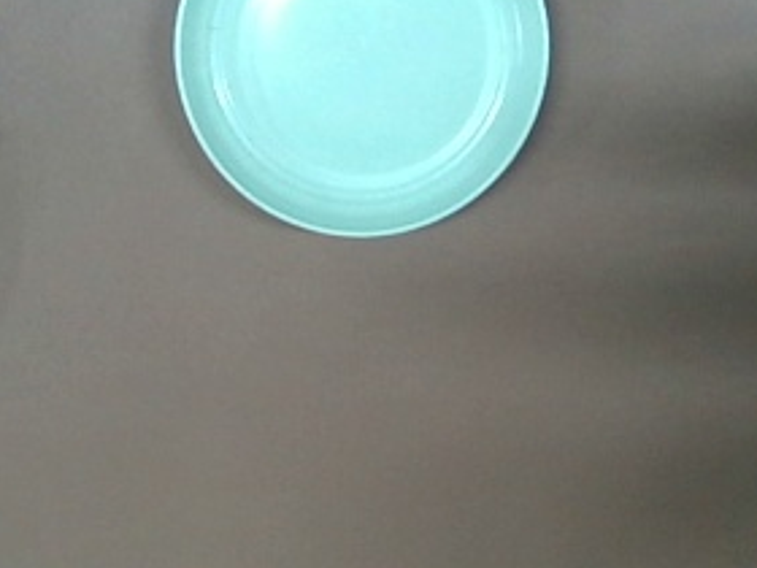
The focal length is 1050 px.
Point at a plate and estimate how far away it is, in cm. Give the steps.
Position in the image: (360, 9)
Endpoints: (177, 48), (547, 48)
Apparent size = 547 - 177 = 370 px
Real size ≈ 19.8 cm
Depth = focal length × real size / apparent size = 1050 × 19.8 / 370 = 56.2 cm
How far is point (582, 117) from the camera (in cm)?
58.4
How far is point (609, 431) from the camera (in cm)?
62.6
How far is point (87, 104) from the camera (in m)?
0.589
